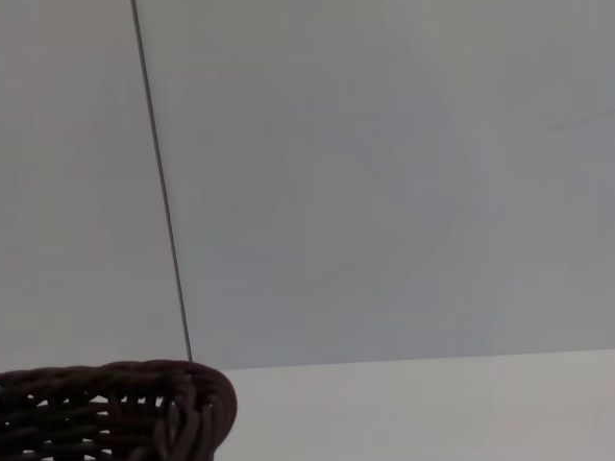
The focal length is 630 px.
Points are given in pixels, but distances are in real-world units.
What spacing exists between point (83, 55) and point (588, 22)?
34.7cm

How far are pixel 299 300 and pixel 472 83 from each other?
8.42 inches

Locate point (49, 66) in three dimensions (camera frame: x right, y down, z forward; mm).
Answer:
(-186, -119, 462)

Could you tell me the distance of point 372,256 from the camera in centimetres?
49.3

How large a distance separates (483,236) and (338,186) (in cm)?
11.6

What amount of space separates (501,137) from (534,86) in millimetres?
40

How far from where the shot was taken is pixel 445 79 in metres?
0.436

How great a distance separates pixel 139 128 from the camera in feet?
1.569

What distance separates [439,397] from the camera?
49.7 centimetres

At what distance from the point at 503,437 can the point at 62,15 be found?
1.413 ft

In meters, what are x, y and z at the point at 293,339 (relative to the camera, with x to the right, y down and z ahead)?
(-0.012, 0.093, 0.536)

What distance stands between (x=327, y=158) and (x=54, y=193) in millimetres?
217

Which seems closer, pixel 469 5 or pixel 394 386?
pixel 469 5

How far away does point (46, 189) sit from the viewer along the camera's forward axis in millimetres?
499

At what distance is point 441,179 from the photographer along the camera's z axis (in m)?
0.466

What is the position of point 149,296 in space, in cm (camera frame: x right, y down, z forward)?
(-13.1, 5.5, 52.6)

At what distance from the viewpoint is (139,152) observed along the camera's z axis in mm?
485

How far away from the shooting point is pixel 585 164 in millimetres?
450

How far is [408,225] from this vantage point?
1.579 ft

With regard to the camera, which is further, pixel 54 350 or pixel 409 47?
pixel 54 350
